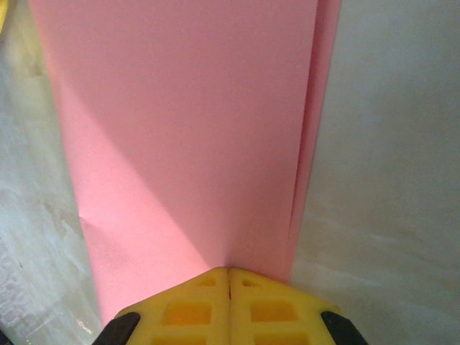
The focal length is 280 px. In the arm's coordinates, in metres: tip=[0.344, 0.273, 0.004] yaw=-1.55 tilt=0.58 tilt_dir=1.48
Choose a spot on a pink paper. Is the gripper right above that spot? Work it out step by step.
Pink paper: pixel (180, 95)
Going straight down, the gripper lands at: (231, 282)
Offset right in the picture ≈ -0.015 m
Offset up in the picture ≈ 0.059 m
Picture right, in the arm's axes = (cos(yaw), sin(yaw)) = (cos(-1.55), sin(-1.55)) = (0.021, -1.000)
Picture up, in the arm's axes = (-sin(yaw), cos(yaw)) = (1.000, 0.021)
Move = offset right × picture right + offset up × picture up = -0.015 × (0.021, -1.000) + 0.059 × (1.000, 0.021) = (0.059, 0.016) m
Goal = tip + move = (0.344, 0.273) + (0.059, 0.016) = (0.403, 0.289) m
Distance to move = √(0.059² + 0.016²) = 0.061 m
Lined up (within 0.02 m)? 0.061 ≥ 0.02, so no
